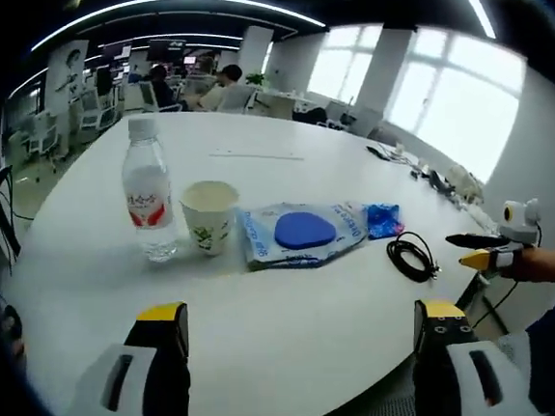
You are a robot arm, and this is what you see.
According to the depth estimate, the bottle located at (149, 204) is 180 millimetres from the camera.
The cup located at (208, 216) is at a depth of 215 millimetres.
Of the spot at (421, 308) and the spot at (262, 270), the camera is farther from the spot at (262, 270).
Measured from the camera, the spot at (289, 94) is 3278 millimetres away.
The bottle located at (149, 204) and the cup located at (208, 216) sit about 68 millimetres from each other.
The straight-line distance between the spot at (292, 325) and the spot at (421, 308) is 161 millimetres.
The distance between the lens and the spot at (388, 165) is 914 millimetres.
